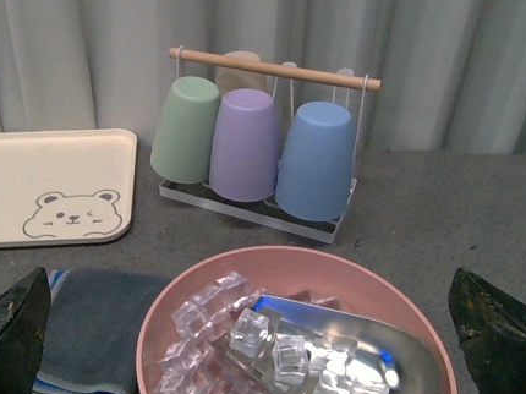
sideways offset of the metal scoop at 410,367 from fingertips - 122 mm to the right
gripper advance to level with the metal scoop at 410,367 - 123 mm
